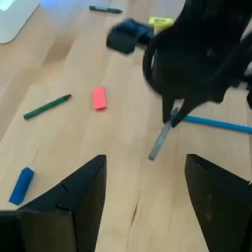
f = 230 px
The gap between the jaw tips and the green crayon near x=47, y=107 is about 32.0 cm.
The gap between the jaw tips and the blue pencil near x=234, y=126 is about 25.6 cm.
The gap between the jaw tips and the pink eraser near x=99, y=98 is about 28.5 cm.
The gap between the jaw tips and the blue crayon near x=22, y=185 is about 25.6 cm.
